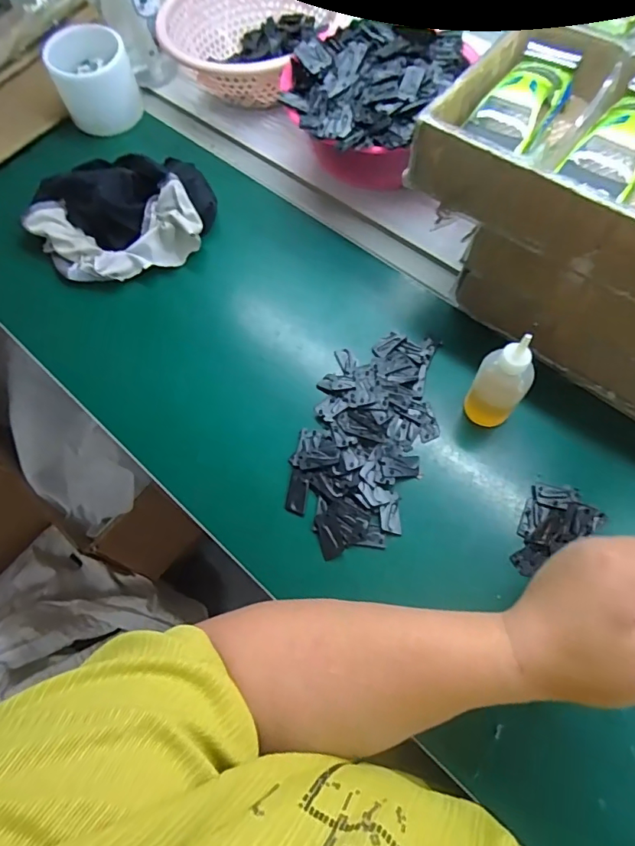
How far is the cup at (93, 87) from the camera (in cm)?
55.9
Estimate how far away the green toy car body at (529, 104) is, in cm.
36.2
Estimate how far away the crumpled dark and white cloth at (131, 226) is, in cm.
49.7
